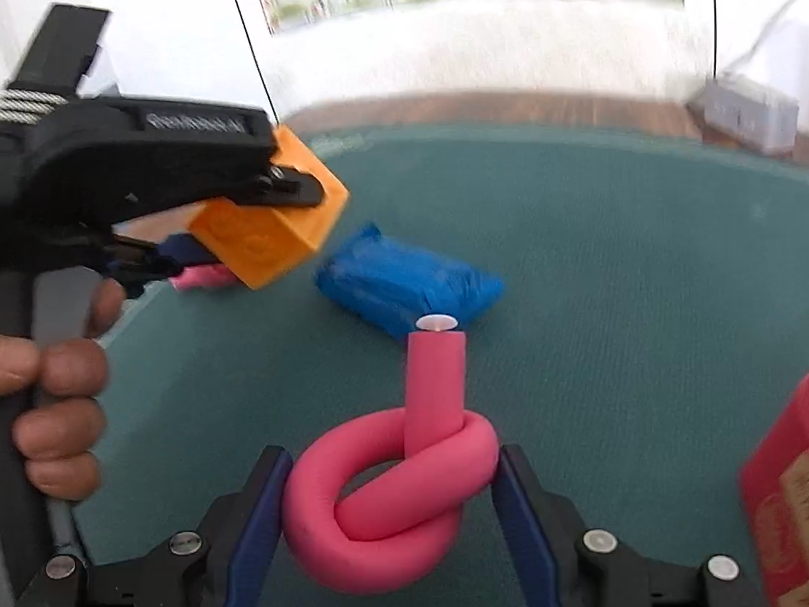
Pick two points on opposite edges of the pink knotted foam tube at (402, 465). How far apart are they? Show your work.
Actual span ≈ 3.9 cm
Opposite edges: (351, 420), (460, 517)
Apparent span = √((460 − 351)² + (517 − 420)²) = 146 px
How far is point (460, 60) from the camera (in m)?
0.557
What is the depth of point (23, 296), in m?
0.100
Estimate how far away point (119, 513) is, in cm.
17.8
